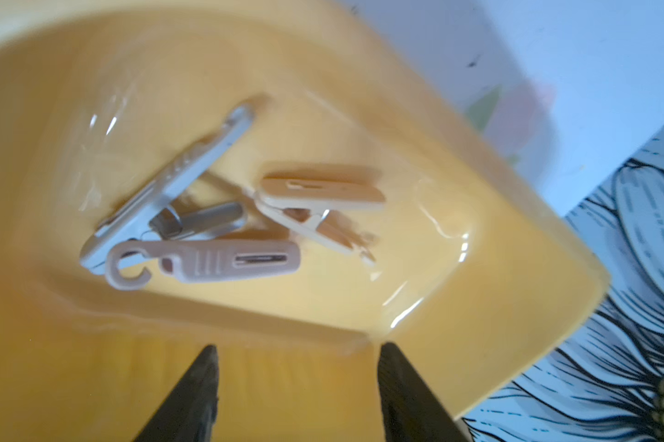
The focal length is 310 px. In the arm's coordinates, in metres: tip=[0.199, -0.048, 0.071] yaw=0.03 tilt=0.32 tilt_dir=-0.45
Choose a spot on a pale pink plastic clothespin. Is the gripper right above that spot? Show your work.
Pale pink plastic clothespin: at (287, 197)
Going straight down, the gripper lands at: (270, 242)
Error right in the image ~ 0.008 m
Error up in the image ~ 0.021 m
Image right, in the arm's axes = (cos(yaw), sin(yaw)) = (cos(0.03), sin(0.03)) = (1.000, 0.030)
Image up, in the arm's axes = (-sin(yaw), cos(yaw)) = (-0.030, 1.000)
Move = error right * image right + error up * image up = 0.008 * (1.000, 0.030) + 0.021 * (-0.030, 1.000) = (0.007, 0.021) m
Target = tip + move = (0.199, -0.048) + (0.007, 0.021) = (0.206, -0.027) m
Length of the move = sqrt(0.007**2 + 0.021**2) = 0.022 m
Lined up (within 0.02 m)? 0.022 >= 0.02, so no
